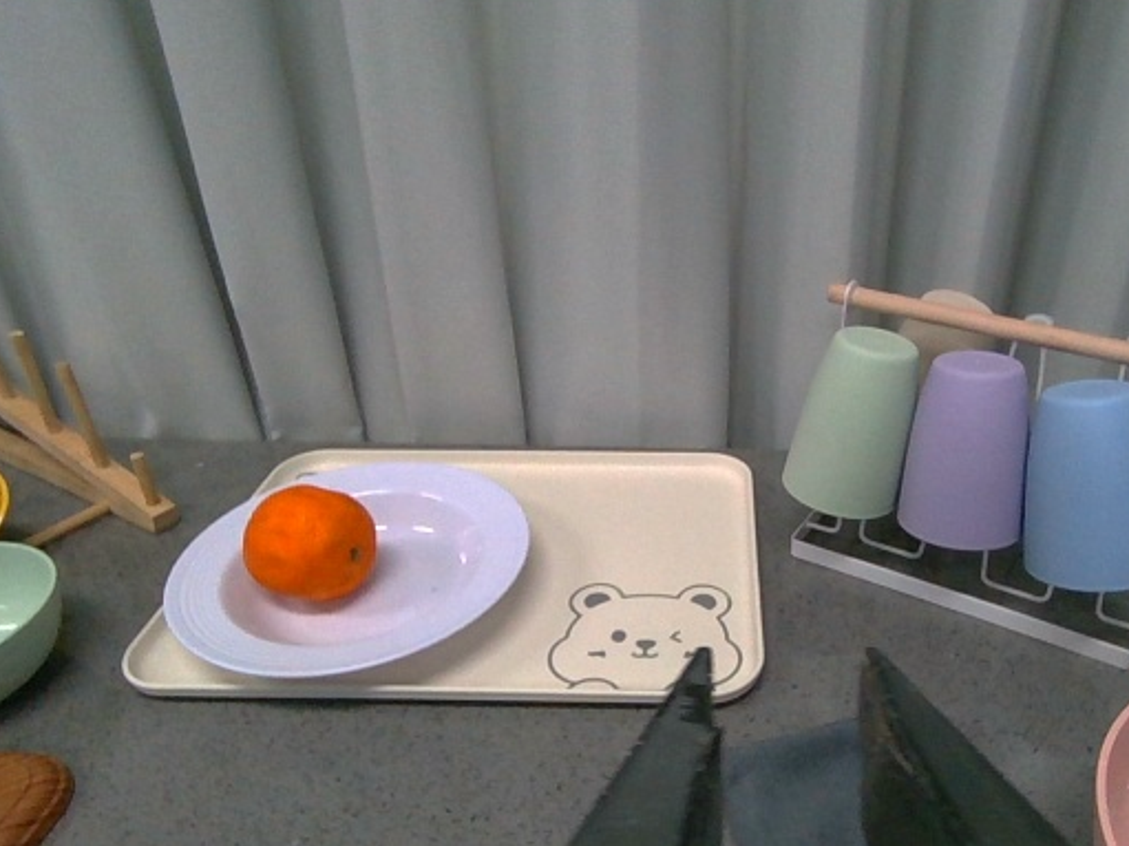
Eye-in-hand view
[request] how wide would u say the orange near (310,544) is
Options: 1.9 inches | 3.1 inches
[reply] 3.1 inches
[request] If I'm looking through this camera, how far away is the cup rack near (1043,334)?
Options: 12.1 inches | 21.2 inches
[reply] 21.2 inches
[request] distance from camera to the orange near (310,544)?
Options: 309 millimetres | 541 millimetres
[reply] 541 millimetres
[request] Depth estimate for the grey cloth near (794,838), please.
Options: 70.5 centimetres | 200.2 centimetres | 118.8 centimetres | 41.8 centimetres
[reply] 41.8 centimetres
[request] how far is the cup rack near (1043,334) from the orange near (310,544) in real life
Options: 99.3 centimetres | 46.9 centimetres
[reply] 46.9 centimetres
